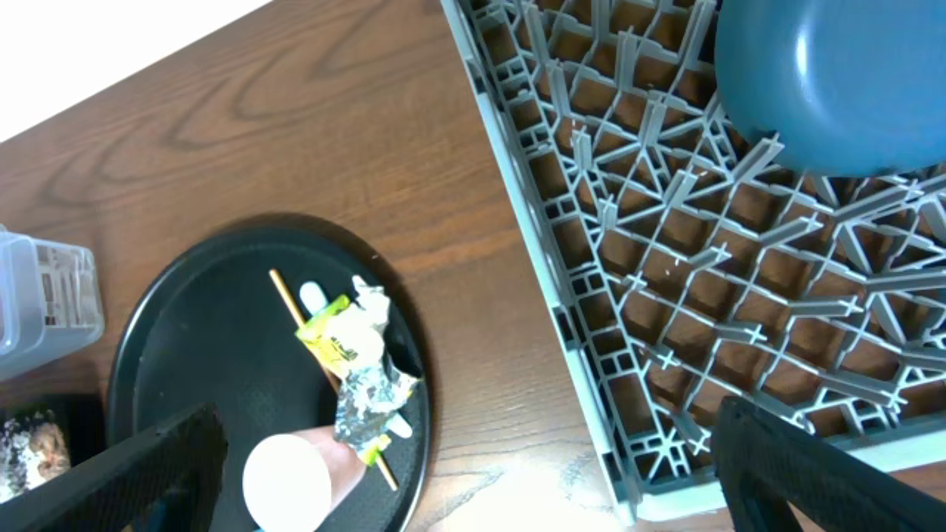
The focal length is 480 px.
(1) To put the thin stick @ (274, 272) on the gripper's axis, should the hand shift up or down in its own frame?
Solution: down
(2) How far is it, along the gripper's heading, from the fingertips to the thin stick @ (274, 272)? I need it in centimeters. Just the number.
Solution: 35.7
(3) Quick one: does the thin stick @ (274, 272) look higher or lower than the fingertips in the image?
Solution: higher
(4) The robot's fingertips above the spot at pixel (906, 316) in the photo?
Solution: no
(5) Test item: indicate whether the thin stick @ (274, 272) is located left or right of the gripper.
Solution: left
